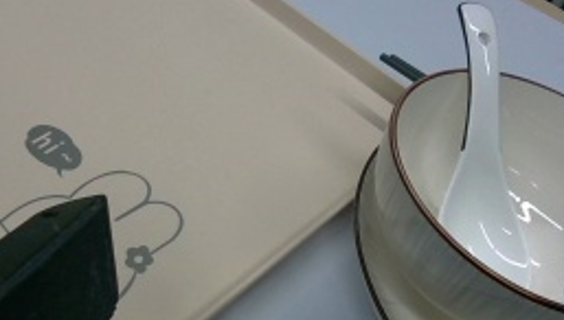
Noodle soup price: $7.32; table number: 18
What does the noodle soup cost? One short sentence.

The noodle soup costs $7.32.

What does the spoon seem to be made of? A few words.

Glazed white ceramic

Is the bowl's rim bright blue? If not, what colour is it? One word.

Brown

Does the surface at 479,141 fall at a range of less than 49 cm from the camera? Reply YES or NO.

YES

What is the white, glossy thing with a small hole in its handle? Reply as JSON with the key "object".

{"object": "spoon"}

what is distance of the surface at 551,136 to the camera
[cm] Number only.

21.3

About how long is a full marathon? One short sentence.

A full marathon is about 42.2 kilometres long.

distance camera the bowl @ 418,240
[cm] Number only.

15.5

